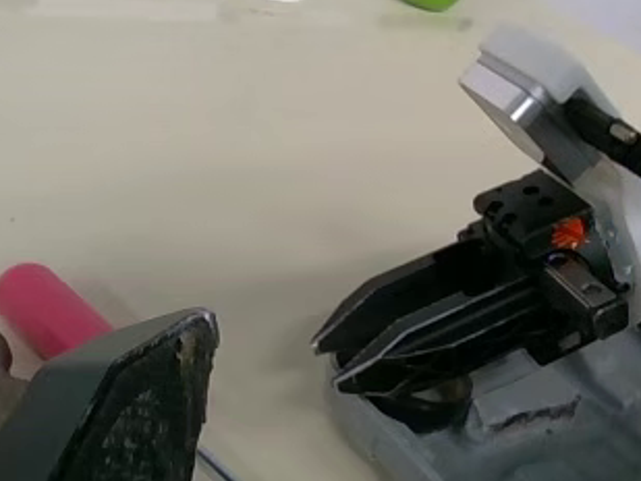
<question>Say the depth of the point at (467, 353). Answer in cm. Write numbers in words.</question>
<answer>twenty-six centimetres</answer>
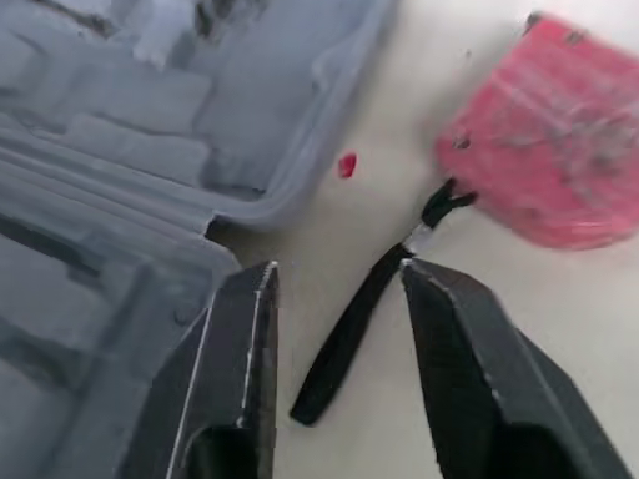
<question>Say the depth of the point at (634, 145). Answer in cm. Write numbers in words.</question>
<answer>fourteen centimetres</answer>
